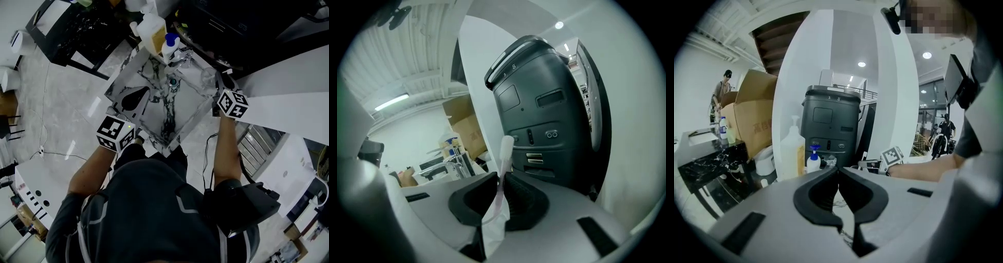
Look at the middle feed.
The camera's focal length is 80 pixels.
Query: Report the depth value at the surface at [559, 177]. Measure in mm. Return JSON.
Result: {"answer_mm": 336}
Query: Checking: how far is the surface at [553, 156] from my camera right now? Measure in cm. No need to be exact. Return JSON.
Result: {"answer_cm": 34}
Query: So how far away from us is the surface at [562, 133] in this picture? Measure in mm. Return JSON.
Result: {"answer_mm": 295}
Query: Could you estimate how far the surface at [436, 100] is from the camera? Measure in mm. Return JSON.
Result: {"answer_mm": 2381}
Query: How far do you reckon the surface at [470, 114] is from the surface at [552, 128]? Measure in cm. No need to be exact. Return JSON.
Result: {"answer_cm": 86}
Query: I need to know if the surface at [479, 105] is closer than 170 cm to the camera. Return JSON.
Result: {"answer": true}
